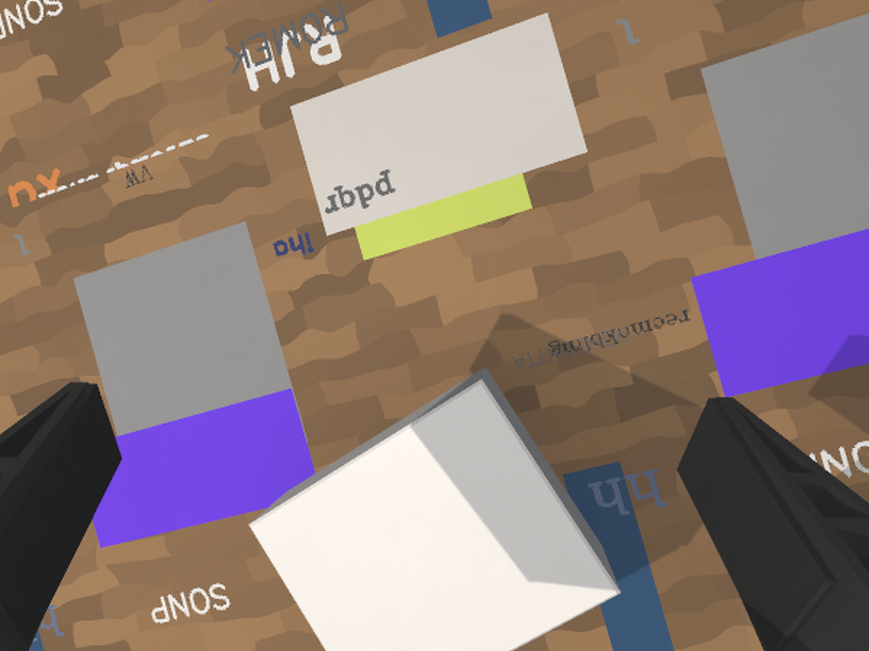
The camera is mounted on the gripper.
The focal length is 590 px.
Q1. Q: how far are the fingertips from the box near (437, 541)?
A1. 0.065m

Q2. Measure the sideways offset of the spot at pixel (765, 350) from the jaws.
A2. right: 0.102m

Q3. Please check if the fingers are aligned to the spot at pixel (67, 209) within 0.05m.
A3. no

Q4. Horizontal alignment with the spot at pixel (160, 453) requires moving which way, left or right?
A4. left

